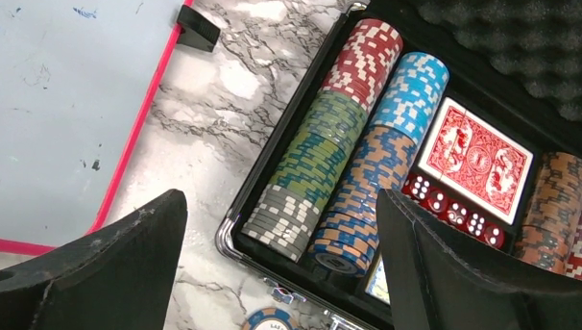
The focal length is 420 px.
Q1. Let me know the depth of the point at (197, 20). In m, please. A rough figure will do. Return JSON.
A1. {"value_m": 0.27}

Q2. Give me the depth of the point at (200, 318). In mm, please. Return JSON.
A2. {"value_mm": 270}

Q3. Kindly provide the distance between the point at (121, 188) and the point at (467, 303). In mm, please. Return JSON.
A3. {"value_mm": 243}

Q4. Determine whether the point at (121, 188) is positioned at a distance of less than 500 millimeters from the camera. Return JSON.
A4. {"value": true}

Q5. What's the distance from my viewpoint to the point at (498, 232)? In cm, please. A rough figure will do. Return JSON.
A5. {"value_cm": 31}

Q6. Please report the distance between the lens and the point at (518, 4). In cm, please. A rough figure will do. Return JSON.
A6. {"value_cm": 27}

